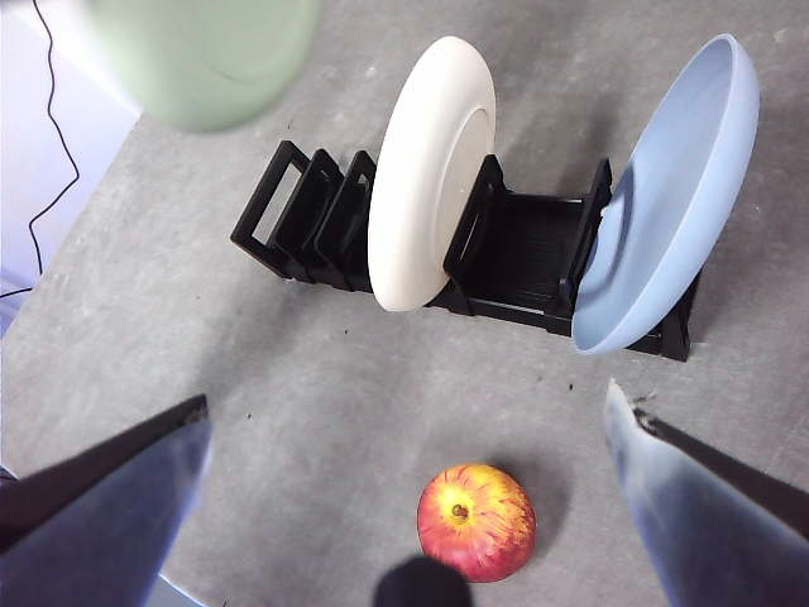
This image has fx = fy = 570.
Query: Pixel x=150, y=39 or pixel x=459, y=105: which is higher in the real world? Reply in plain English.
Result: The one that's higher is pixel x=150, y=39.
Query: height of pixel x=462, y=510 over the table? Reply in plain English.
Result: Pixel x=462, y=510 is 2.3 in above the table.
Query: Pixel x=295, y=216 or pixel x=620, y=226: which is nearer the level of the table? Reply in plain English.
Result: The one that's lower is pixel x=620, y=226.
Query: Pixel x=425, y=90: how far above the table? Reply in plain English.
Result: Pixel x=425, y=90 is 7.6 in above the table.
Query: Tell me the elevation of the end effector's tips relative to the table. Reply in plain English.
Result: The fingertips are 11.5 in off the table.
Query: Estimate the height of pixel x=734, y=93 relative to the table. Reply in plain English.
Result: Relative to the table, the height of pixel x=734, y=93 is 7.2 in.
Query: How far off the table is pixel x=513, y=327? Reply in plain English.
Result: Measured up from the table, pixel x=513, y=327 is at 0.0 in.
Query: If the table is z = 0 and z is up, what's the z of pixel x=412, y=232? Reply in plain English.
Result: Pixel x=412, y=232 is 5.8 in above the table.
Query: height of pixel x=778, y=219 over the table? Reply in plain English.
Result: Relative to the table, the height of pixel x=778, y=219 is 0.0 in.
